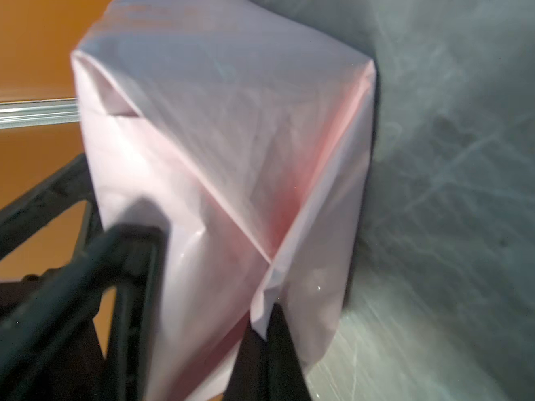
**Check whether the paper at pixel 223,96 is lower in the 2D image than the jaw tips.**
no

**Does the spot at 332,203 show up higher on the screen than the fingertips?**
yes

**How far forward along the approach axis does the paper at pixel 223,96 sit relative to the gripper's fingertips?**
0.9cm

